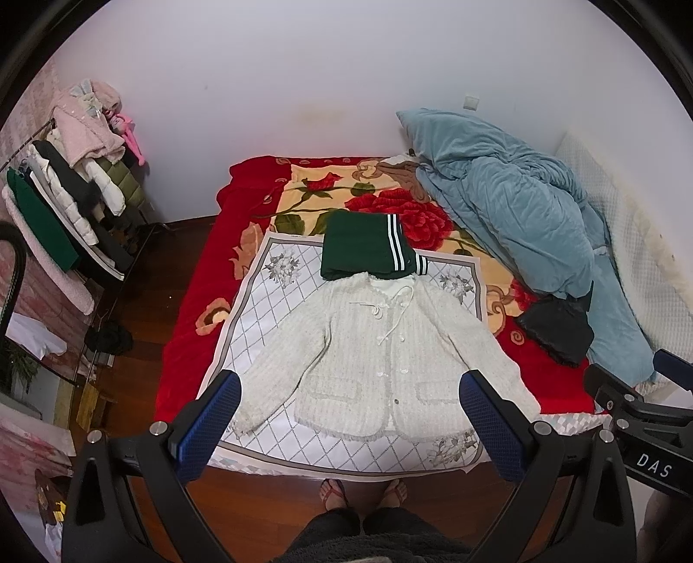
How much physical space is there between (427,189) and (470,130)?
37.5 centimetres

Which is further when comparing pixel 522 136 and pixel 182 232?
pixel 182 232

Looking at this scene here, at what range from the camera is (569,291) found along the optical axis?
0.801m

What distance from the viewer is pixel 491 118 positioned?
1.120 meters

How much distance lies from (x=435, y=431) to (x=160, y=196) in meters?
2.197

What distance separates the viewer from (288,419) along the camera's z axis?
2.116 ft

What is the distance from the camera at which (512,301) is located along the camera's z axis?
884 mm

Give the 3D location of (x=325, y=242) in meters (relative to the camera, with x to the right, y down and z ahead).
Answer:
(-0.084, -0.177, 0.907)

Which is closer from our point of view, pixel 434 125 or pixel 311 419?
pixel 311 419

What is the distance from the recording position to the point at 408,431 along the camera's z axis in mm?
634

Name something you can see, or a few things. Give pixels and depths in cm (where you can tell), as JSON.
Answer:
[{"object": "red floral blanket", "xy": [195, 303], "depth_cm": 82.7}, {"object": "white diamond-pattern mat", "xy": [260, 312], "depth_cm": 82.7}, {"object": "clothes rack", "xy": [65, 208]}, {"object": "white knit cardigan", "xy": [381, 360], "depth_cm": 75.7}]

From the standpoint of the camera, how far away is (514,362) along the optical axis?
0.720 m

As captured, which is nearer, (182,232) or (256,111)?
(256,111)

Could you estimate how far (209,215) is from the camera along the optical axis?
1744 mm

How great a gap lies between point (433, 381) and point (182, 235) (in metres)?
1.958

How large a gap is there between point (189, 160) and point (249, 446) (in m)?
1.650

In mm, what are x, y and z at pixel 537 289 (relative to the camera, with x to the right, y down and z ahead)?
(724, -16, 834)

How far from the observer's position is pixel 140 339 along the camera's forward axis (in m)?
1.264
